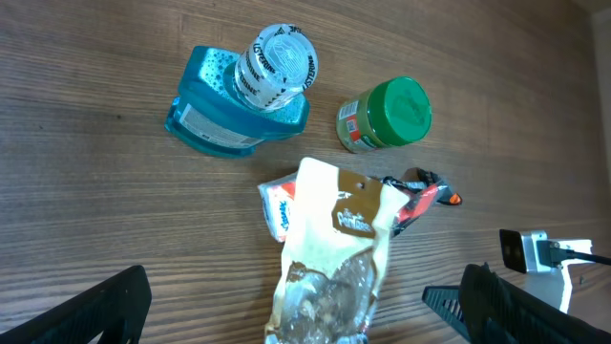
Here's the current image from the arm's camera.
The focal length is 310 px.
[request] To move the green-lidded jar seen at (385, 118) onto the spot of the bottle seen at (241, 105) by the shortest path, which way does it go in the image, right or left?
[reply] left
[request] In the camera image, which side of the green-lidded jar seen at (385, 118), right or left, is the one nearer the gripper?
[reply] left
